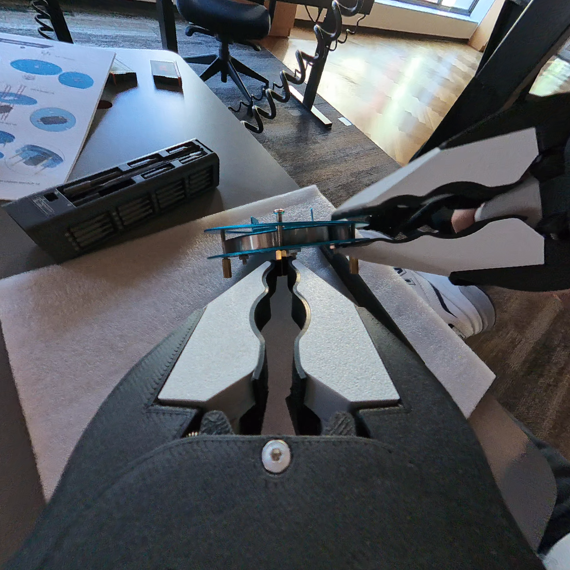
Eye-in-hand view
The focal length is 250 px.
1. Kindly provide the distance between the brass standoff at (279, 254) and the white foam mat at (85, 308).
15.4 cm
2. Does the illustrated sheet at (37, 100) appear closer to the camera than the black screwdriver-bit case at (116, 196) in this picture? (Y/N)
N
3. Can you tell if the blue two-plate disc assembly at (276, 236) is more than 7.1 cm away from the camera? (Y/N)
Y
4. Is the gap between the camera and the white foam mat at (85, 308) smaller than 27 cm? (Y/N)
Y
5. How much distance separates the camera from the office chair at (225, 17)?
132.9 cm
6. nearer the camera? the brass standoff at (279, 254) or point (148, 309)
The brass standoff at (279, 254)
